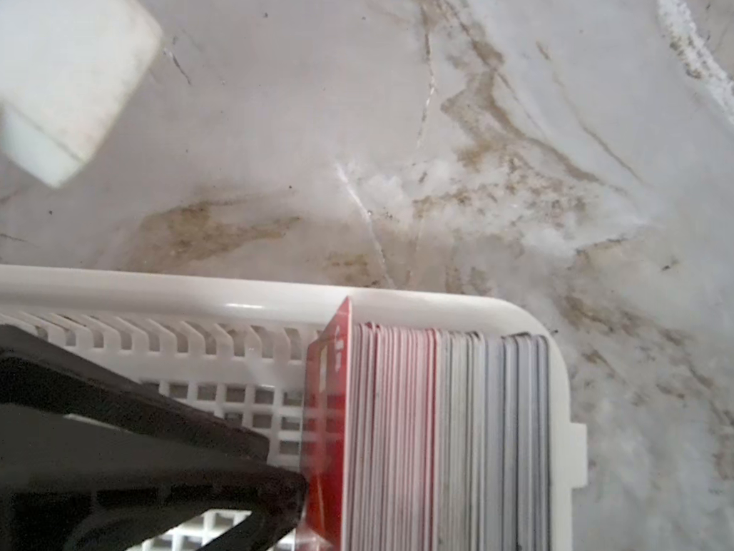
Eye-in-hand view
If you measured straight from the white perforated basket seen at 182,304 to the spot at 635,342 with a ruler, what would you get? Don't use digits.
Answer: fifteen centimetres
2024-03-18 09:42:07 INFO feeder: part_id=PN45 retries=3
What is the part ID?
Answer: PN45
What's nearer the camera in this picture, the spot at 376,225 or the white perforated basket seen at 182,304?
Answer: the white perforated basket seen at 182,304
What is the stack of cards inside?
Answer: A white plastic basket
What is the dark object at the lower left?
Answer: It looks like a black gripper finger with open gaps in it.
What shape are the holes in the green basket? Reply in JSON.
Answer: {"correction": "the basket is white, not green", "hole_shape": "roughly rectangular"}
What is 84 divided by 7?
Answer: 12
